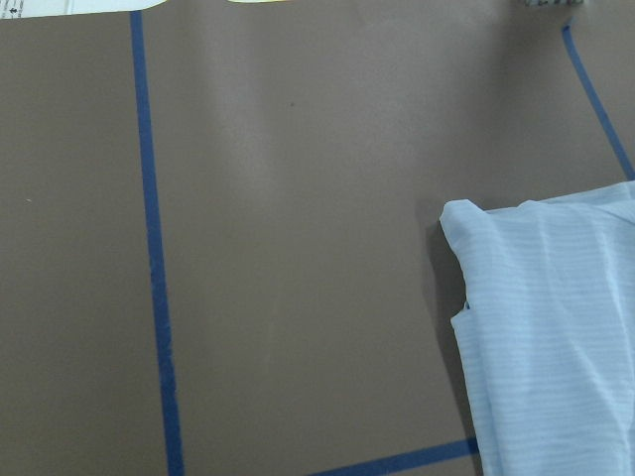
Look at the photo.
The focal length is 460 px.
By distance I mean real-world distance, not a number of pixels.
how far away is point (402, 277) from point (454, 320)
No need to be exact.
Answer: 5 cm.
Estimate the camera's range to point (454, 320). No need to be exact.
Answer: 32 cm.
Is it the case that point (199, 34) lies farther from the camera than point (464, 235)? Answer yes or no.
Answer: Yes.
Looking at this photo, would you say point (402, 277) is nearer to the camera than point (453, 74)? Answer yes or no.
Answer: Yes.
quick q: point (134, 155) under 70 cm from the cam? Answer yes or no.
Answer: Yes.
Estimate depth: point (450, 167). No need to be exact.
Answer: 38 cm.
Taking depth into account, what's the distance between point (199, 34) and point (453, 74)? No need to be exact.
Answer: 23 cm.
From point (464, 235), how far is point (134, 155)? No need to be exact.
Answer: 26 cm.
